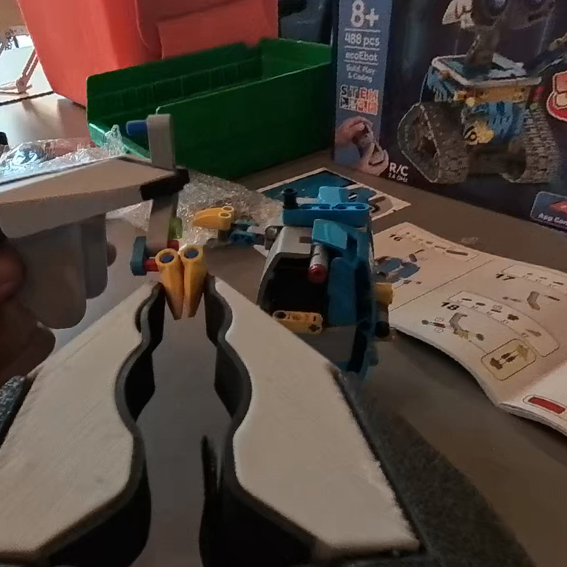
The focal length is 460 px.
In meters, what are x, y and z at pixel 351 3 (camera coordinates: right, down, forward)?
(0.054, -0.258, 0.486)

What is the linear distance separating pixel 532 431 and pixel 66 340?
0.991ft

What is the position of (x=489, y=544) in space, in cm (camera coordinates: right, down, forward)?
(2.7, 3.7, 6.7)

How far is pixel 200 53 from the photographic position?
2.187 ft

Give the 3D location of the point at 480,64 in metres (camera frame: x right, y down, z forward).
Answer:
(0.150, -0.172, 0.436)

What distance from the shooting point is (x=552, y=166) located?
1.434 feet

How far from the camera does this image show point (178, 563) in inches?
7.77

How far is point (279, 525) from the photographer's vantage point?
0.210 feet

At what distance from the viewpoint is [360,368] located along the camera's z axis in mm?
248

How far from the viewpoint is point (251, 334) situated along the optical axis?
0.107 metres

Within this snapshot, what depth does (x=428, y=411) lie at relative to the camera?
0.285 meters

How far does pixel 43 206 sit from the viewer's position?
147 mm

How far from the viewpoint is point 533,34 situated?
0.403 meters
